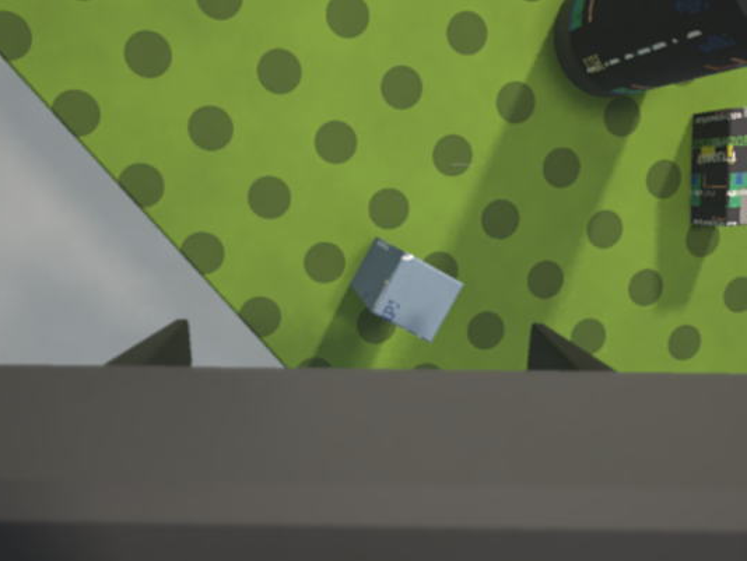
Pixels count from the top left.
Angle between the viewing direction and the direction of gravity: 15 degrees
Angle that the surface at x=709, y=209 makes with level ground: 90 degrees
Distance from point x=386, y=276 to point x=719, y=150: 7.6 in
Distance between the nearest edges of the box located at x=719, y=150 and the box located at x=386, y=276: 6.1 in
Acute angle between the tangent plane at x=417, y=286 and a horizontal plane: 0 degrees
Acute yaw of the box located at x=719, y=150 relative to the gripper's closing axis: 86 degrees
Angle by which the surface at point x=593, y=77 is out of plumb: 0 degrees
